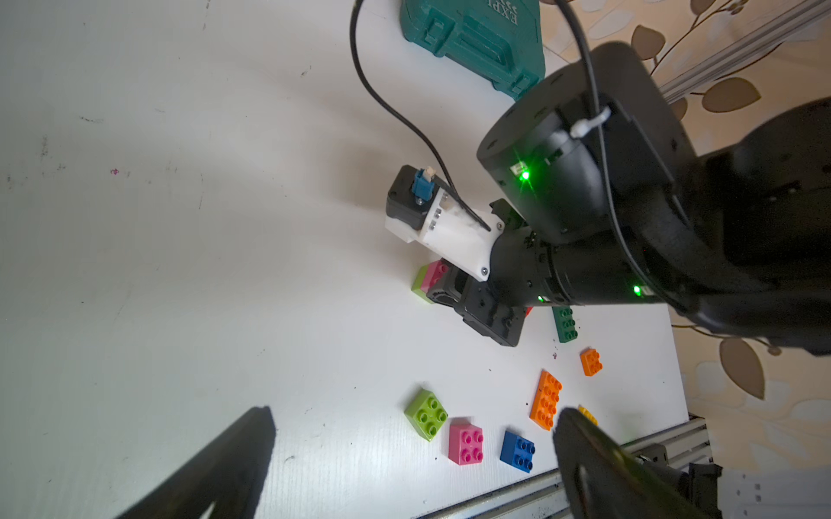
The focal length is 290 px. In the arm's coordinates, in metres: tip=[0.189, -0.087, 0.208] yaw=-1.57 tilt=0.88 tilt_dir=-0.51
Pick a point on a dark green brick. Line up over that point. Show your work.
Dark green brick: at (564, 324)
Where the gripper would land: (299, 372)
Offset right in the image ≈ 0.371 m
Offset up in the image ≈ 0.050 m
Image right, in the arm's axes = (cos(yaw), sin(yaw)) = (cos(-1.57), sin(-1.57)) = (0.001, -1.000)
Image up, in the arm's axes = (-sin(yaw), cos(yaw)) = (1.000, 0.001)
Move = offset right · image right + offset up · image up = 0.371 · (0.001, -1.000) + 0.050 · (1.000, 0.001) = (0.050, -0.371) m
New position = tip + move = (0.189, -0.087) + (0.050, -0.371) = (0.239, -0.458) m
Length of the move = √(0.050² + (-0.371)²) = 0.374 m
Lined up before the move (within 0.02 m)? 0.374 ≥ 0.02, so no
